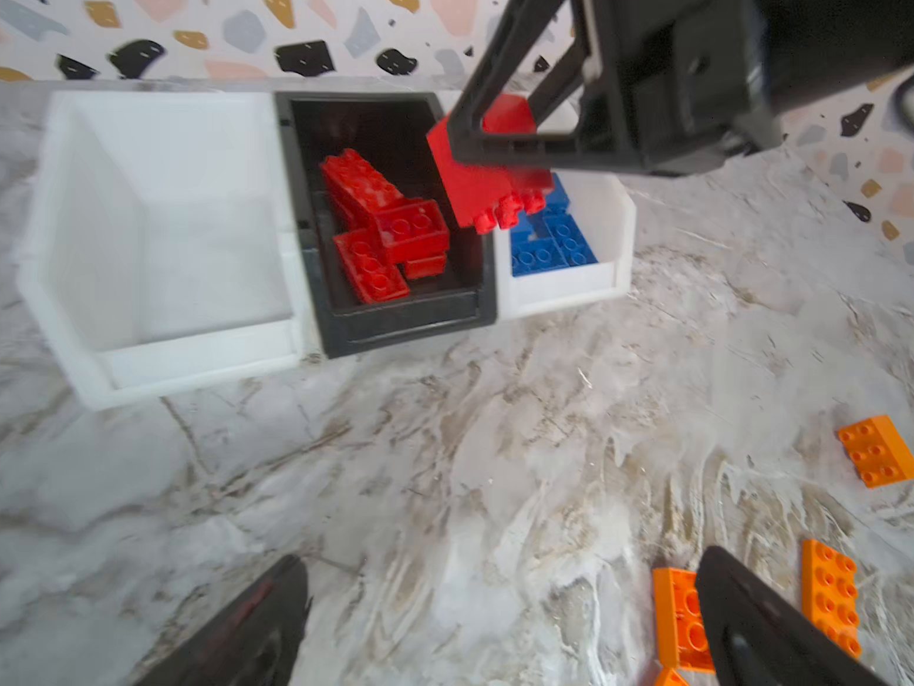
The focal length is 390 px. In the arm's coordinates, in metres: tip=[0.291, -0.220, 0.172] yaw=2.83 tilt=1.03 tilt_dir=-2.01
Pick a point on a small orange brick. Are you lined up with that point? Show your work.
Small orange brick: pixel (877, 449)
Going straight down, the gripper lands at: (439, 599)
Error right in the image ≈ 0.341 m
Error up in the image ≈ 0.094 m
Image right, in the arm's axes = (cos(yaw), sin(yaw)) = (cos(2.83), sin(2.83)) = (-0.952, 0.307)
Image up, in the arm's axes = (-sin(yaw), cos(yaw)) = (-0.307, -0.952)
Move = error right × image right + error up × image up = 0.341 × (-0.952, 0.307) + 0.094 × (-0.307, -0.952) = (-0.353, 0.015) m
Goal = tip + move = (0.291, -0.220) + (-0.353, 0.015) = (-0.062, -0.205) m
Distance to move = √((-0.353)² + 0.015²) = 0.353 m
Lined up (within 0.02 m)? 0.353 ≥ 0.02, so no
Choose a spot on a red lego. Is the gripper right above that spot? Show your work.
Red lego: pixel (408, 229)
Going straight down, the gripper lands at: (439, 599)
Error right in the image ≈ -0.043 m
Error up in the image ≈ 0.221 m
Image right, in the arm's axes = (cos(yaw), sin(yaw)) = (cos(2.83), sin(2.83)) = (-0.952, 0.307)
Image up, in the arm's axes = (-sin(yaw), cos(yaw)) = (-0.307, -0.952)
Move = error right × image right + error up × image up = -0.043 × (-0.952, 0.307) + 0.221 × (-0.307, -0.952) = (-0.027, -0.224) m
Goal = tip + move = (0.291, -0.220) + (-0.027, -0.224) = (0.264, -0.444) m
Distance to move = √((-0.027)² + (-0.224)²) = 0.226 m
Lined up (within 0.02 m)? 0.226 ≥ 0.02, so no
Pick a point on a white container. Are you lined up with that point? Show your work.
White container: pixel (165, 285)
Going straight down, the gripper lands at: (439, 599)
Error right in the image ≈ -0.206 m
Error up in the image ≈ 0.180 m
Image right, in the arm's axes = (cos(yaw), sin(yaw)) = (cos(2.83), sin(2.83)) = (-0.952, 0.307)
Image up, in the arm's axes = (-sin(yaw), cos(yaw)) = (-0.307, -0.952)
Move = error right × image right + error up × image up = -0.206 × (-0.952, 0.307) + 0.180 × (-0.307, -0.952) = (0.141, -0.235) m
Goal = tip + move = (0.291, -0.220) + (0.141, -0.235) = (0.432, -0.455) m
Distance to move = √(0.141² + (-0.235)²) = 0.274 m
Lined up (within 0.02 m)? 0.274 ≥ 0.02, so no
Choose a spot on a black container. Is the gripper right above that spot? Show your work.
Black container: pixel (380, 124)
Going straight down, the gripper lands at: (439, 599)
Error right in the image ≈ -0.075 m
Error up in the image ≈ 0.307 m
Image right, in the arm's axes = (cos(yaw), sin(yaw)) = (cos(2.83), sin(2.83)) = (-0.952, 0.307)
Image up, in the arm's axes = (-sin(yaw), cos(yaw)) = (-0.307, -0.952)
Move = error right × image right + error up × image up = -0.075 × (-0.952, 0.307) + 0.307 × (-0.307, -0.952) = (-0.023, -0.315) m
Goal = tip + move = (0.291, -0.220) + (-0.023, -0.315) = (0.268, -0.535) m
Distance to move = √((-0.023)² + (-0.315)²) = 0.316 m
Lined up (within 0.02 m)? 0.316 ≥ 0.02, so no
